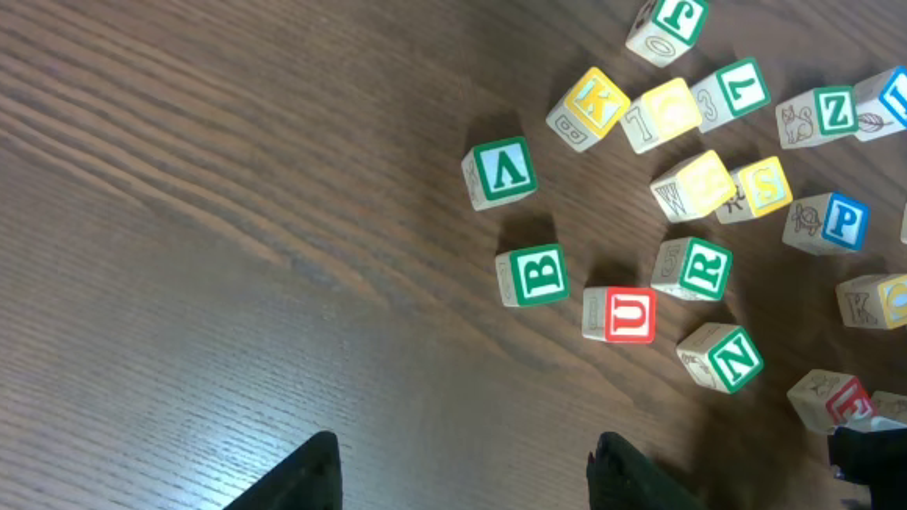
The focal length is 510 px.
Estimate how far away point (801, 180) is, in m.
0.339
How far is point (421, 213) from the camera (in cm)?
29.0
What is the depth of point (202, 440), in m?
0.266
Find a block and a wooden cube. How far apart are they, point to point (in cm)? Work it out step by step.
Block: at (585, 116), depth ≈ 27.8 cm
Wooden cube: at (696, 186), depth ≈ 29.1 cm
Offset across the image ≈ 7.6 cm
Depth offset = 29.1 - 27.8 = 1.3 cm
Straight-line distance = √(offset across the image² + depth offset²) = √(7.6² + 1.3²) = 7.7 cm
